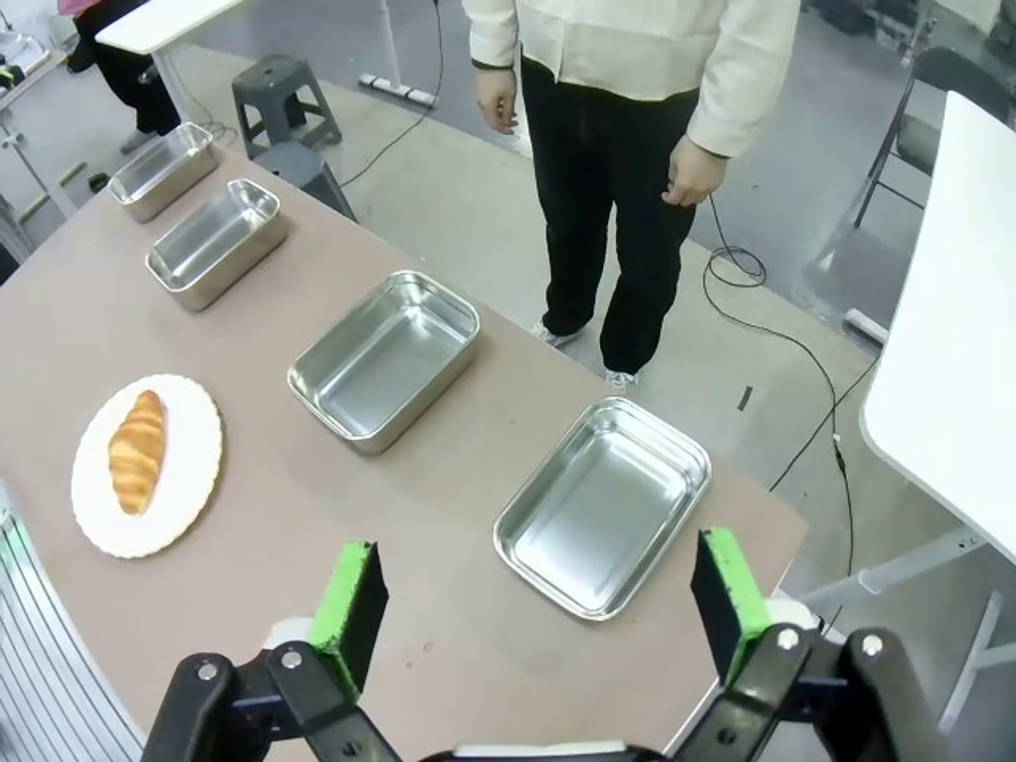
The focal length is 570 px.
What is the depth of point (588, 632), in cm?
46.9
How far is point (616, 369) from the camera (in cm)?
157.0
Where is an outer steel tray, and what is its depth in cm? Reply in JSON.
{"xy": [597, 515], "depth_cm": 52.2}
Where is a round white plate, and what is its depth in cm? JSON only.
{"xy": [121, 535], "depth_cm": 50.8}
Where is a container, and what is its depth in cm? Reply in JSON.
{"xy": [207, 273], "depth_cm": 62.5}
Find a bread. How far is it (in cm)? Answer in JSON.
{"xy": [138, 440], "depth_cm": 52.7}
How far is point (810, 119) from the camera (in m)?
2.281
